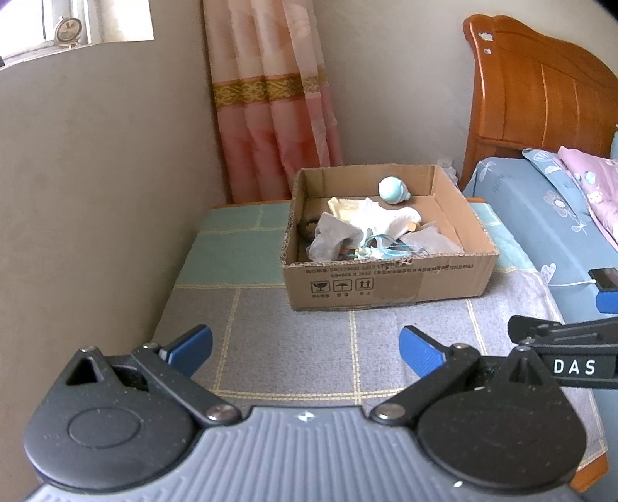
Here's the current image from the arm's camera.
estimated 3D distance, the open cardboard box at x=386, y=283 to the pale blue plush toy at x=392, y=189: 8.3 in
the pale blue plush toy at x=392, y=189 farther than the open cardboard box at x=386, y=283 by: 5.6 in
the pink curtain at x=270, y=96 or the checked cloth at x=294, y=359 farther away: the pink curtain
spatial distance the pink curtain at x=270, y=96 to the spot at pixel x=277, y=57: 4.2 in
